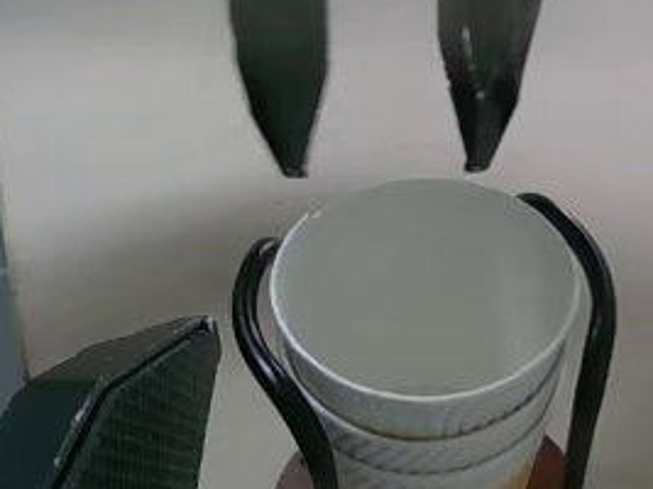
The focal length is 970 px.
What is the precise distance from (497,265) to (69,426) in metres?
0.16

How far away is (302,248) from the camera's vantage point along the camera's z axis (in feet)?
0.73

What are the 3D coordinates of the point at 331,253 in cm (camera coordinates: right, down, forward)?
(0.2, 0.2, 22.6)

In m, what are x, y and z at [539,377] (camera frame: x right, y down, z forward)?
(0.047, 0.029, 0.206)

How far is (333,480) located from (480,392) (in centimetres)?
4.9

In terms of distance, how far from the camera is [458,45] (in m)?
0.20

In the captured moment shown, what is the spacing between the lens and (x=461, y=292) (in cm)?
22.7

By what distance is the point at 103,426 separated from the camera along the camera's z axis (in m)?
0.08

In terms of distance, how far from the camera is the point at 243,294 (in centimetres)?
22.1

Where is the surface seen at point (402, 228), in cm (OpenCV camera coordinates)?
(1.9, -0.4, 23.2)

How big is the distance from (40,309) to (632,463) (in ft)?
0.77

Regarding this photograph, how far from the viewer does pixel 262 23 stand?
0.751 feet

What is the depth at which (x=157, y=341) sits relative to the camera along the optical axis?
9.3cm

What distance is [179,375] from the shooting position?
0.306ft

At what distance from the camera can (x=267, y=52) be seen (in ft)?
0.75
